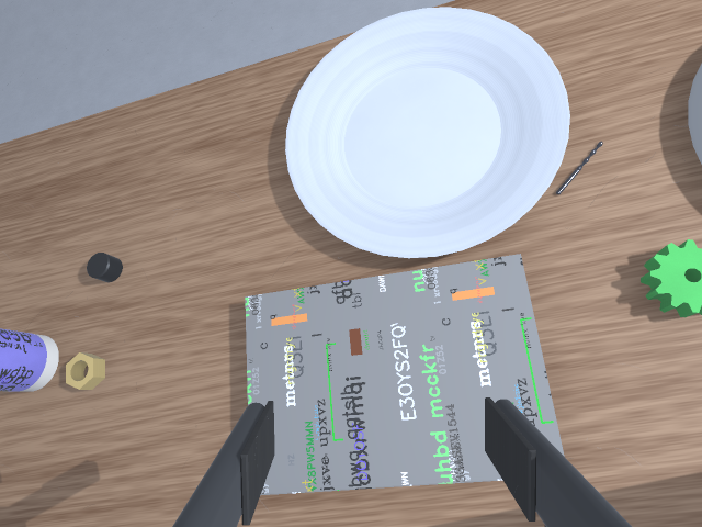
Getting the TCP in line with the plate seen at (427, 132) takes 6.6 cm to the right and 15.9 cm up.
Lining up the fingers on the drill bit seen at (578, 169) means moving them 19.3 cm to the right and 11.6 cm up.
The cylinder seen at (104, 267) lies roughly 43.8 cm from the fingertips.
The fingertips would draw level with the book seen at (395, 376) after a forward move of 24.3 cm.
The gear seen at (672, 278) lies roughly 32.3 cm from the fingertips.
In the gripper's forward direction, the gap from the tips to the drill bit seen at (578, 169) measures 28.3 cm.
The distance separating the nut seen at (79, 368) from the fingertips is 44.7 cm.
